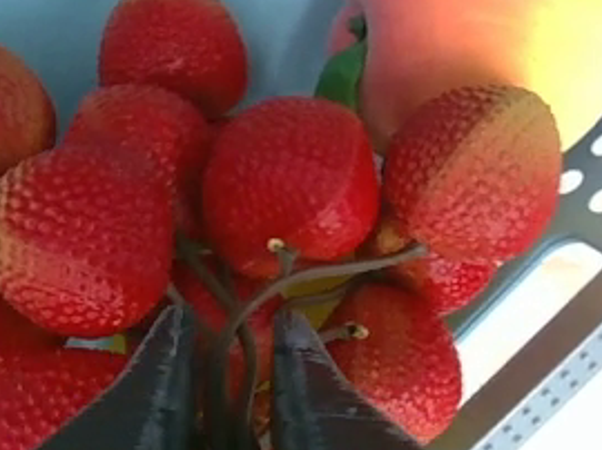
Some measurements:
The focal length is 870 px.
(1) What depth does the camera see pixel x=168, y=186 at (metres)? A rough figure will do.
Solution: ~0.17 m
(2) what is distance between pixel x=32, y=433 and pixel x=482, y=14
Use metres. A rough figure will do.
Solution: ~0.13 m
(3) How far is pixel x=322, y=50 from me, looking through this camera (metres)? A rough figure will do.
Solution: ~0.25 m
(4) Between pixel x=322, y=50 and pixel x=121, y=315, how far is it (metres)? A rough figure will do.
Solution: ~0.12 m
(5) Compare pixel x=482, y=14 with pixel x=32, y=433: which one is closer to the camera?
Solution: pixel x=32, y=433
(6) Which of the two, pixel x=179, y=337 or pixel x=121, y=315, is further from the camera?
Solution: pixel x=121, y=315
